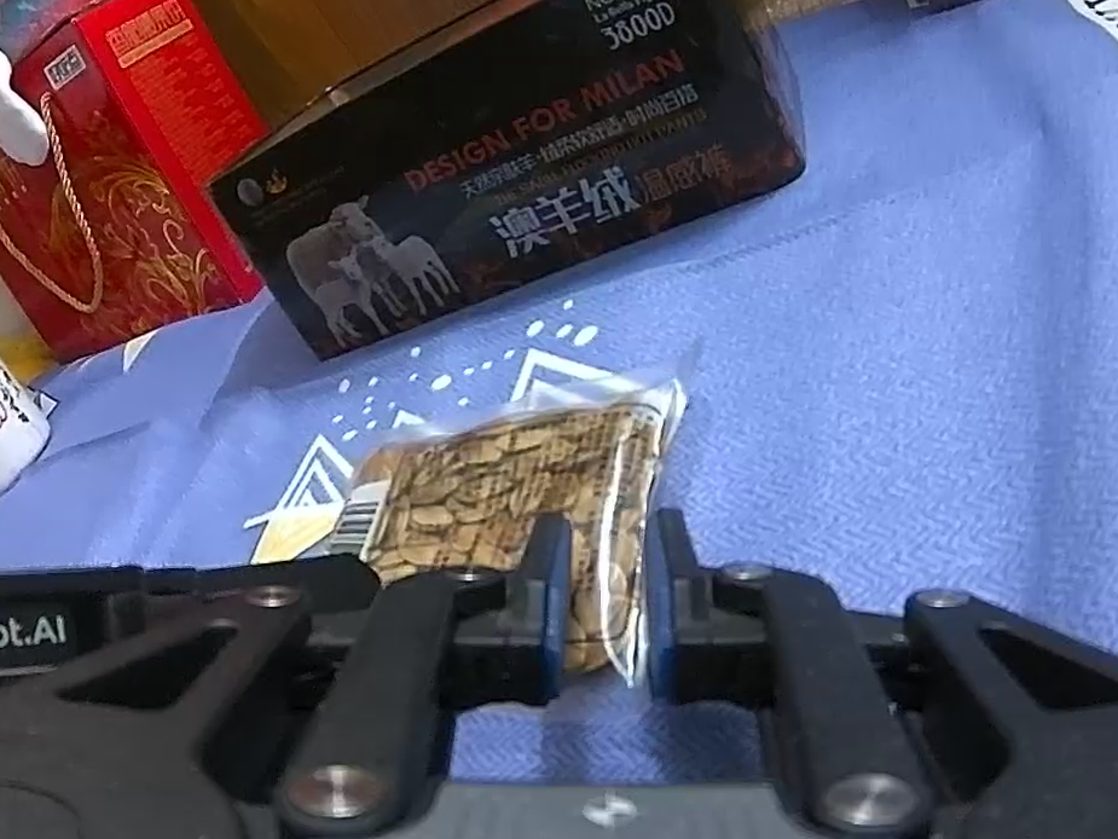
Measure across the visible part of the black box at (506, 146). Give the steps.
Physical span ≈ 8.8 cm
Opposite edges: (453, 23), (559, 269)
Apparent span = sqrt((559 - 453)^2 + (269 - 23)^2) = 268 px
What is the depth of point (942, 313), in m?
0.181
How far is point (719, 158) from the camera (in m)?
0.272
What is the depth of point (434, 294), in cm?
31.6
